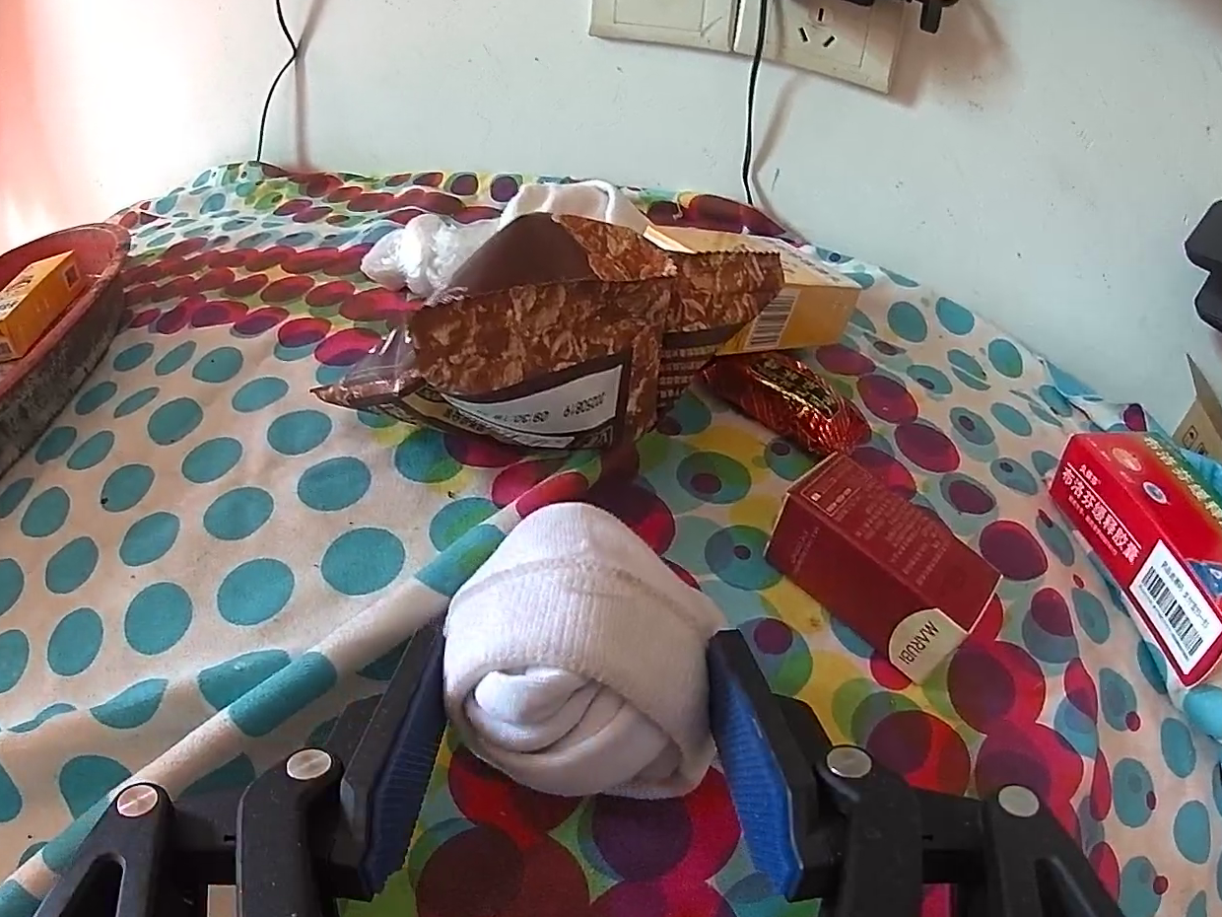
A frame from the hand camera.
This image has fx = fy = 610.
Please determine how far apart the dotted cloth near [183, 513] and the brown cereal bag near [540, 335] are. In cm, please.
13.9 cm
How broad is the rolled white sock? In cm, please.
4.7 cm
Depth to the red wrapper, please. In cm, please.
19.9 cm
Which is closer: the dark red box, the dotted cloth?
the dark red box
